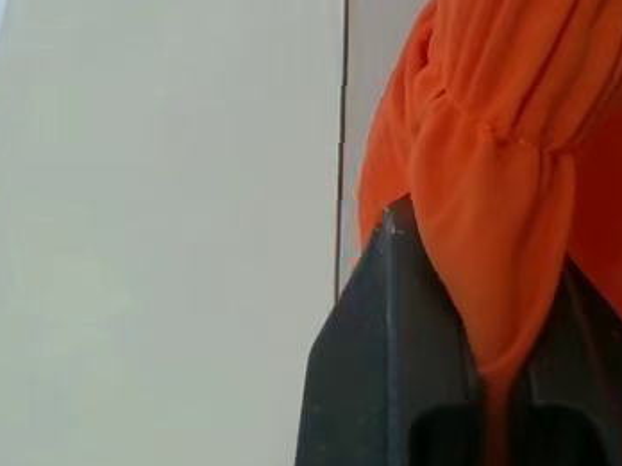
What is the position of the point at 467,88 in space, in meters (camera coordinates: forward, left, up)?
(0.066, -0.015, 0.014)

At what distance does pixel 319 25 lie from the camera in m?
0.376

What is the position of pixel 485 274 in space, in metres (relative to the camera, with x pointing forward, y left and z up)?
(0.064, -0.016, -0.004)

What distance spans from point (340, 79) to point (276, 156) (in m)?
0.052

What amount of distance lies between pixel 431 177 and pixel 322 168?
0.277m

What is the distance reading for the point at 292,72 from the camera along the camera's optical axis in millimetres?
380

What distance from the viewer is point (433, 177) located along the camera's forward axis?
6.8 cm

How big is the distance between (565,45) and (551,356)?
0.028m

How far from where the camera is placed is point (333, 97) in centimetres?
35.3

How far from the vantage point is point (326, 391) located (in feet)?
0.209

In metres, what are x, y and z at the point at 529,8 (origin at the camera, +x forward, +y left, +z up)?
(0.061, -0.020, 0.020)

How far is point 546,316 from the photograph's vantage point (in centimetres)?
6.4

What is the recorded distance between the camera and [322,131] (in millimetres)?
351

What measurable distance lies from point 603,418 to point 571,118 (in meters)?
0.027

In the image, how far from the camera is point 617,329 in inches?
2.53

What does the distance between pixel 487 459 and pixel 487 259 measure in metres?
0.018

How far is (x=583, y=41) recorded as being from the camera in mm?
60
